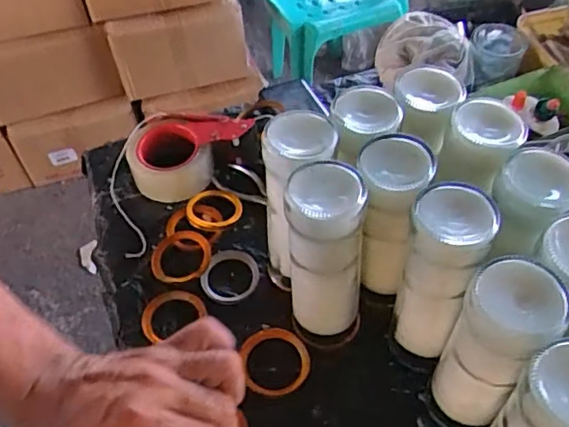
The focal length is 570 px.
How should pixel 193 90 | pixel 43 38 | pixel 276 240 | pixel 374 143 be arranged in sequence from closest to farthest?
pixel 374 143
pixel 276 240
pixel 43 38
pixel 193 90

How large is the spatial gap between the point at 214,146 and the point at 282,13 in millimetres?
940

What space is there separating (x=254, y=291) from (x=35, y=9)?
102.0 cm

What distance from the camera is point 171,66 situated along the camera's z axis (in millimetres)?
1497

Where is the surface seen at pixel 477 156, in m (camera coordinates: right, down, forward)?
(0.180, -0.053, 0.531)

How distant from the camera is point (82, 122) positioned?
5.018ft

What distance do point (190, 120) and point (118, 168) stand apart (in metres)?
0.11

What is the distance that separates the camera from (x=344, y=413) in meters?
0.56

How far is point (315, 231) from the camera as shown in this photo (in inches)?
18.42

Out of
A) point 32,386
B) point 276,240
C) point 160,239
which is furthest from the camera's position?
point 160,239

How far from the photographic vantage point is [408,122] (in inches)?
22.18

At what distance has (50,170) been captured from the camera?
5.194 feet

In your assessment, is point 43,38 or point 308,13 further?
point 308,13

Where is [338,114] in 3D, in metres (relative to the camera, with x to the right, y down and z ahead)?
(0.050, -0.091, 0.527)

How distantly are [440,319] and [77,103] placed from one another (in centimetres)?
125.9

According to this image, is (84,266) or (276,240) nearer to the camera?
(276,240)

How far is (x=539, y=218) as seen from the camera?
18.71 inches

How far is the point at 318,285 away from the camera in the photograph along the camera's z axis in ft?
1.69

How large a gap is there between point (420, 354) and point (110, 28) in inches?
45.20

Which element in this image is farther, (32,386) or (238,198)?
(238,198)

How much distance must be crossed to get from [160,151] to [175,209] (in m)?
0.09

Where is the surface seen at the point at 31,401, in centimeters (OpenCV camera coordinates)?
(-15.2, 11.2, 34.2)

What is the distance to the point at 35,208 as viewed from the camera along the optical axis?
1611 mm
